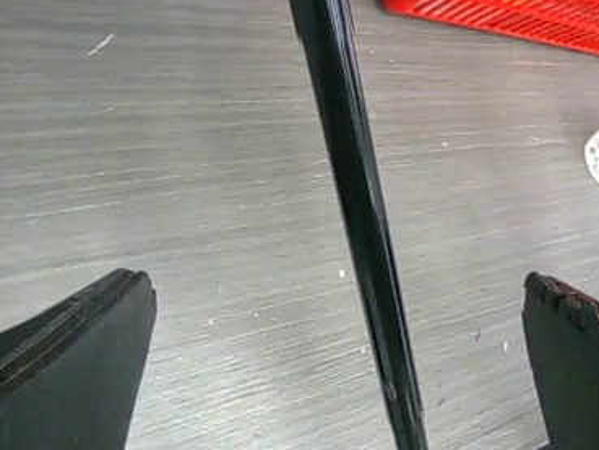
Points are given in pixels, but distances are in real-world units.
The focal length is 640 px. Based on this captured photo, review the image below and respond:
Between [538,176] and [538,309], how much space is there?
0.547m

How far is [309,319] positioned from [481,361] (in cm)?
17.8

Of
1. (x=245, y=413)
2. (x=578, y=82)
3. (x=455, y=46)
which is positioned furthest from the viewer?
(x=578, y=82)

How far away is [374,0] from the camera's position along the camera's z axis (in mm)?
573

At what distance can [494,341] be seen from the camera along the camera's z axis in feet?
1.859

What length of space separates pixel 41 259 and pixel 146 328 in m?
0.272

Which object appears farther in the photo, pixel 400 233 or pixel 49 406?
pixel 400 233

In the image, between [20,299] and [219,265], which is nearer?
[20,299]

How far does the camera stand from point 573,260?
0.647 m

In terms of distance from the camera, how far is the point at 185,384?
0.424 metres

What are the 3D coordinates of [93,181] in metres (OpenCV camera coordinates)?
(-0.132, -0.028, 0.420)

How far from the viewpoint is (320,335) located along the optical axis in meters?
0.480

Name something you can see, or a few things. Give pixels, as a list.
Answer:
- shaft (351, 169)

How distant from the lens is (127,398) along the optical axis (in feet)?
0.447

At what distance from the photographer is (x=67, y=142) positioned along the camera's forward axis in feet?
1.366

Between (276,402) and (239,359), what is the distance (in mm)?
41

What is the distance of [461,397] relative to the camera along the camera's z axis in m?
0.536

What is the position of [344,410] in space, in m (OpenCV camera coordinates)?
(0.034, 0.138, 0.478)
